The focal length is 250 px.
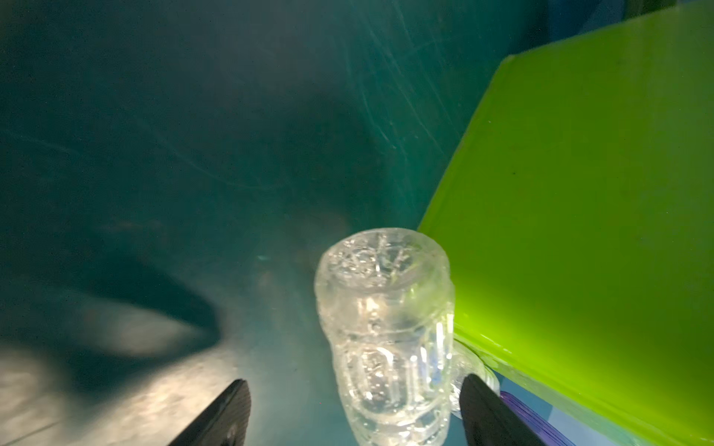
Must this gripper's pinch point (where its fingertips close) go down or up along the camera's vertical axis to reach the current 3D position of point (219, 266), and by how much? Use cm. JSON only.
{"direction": "up", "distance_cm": 4.2}

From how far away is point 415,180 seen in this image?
0.546 ft

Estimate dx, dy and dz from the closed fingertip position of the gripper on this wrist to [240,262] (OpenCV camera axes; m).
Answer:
(-0.044, -0.043, 0.007)

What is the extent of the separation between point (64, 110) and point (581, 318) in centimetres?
19.3

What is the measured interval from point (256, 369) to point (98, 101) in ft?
0.354

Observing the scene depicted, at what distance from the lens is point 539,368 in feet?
0.414

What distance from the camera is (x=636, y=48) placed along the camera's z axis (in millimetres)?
148

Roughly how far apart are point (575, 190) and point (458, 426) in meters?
0.246

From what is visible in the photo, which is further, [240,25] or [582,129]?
[582,129]

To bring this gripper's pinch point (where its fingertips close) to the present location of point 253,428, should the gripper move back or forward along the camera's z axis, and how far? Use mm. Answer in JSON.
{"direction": "forward", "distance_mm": 32}

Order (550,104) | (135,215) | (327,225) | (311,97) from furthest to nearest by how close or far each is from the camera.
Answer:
(550,104)
(327,225)
(311,97)
(135,215)

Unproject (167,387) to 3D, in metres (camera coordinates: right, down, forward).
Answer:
(-0.070, 0.051, 0.094)

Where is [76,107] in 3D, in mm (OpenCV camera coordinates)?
(-70, -32, 63)

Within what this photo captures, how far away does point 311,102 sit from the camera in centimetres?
10.4

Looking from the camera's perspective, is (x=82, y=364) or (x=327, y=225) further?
(x=327, y=225)

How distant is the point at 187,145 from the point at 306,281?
0.072 m

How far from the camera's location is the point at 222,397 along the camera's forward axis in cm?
8.0

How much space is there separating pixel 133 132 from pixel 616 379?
19.3 cm

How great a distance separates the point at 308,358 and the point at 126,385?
7.8cm

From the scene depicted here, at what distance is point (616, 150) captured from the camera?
131 mm

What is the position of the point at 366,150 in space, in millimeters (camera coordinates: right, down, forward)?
(7, -45, 131)

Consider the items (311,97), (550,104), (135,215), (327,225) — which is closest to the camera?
(135,215)

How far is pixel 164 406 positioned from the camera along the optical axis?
0.312ft

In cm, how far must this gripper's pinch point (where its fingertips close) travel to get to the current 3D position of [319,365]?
6.0

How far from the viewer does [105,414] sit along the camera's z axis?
3.26 inches

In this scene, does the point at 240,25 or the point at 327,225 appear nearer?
the point at 240,25

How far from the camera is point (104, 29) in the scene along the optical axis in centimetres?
6.3
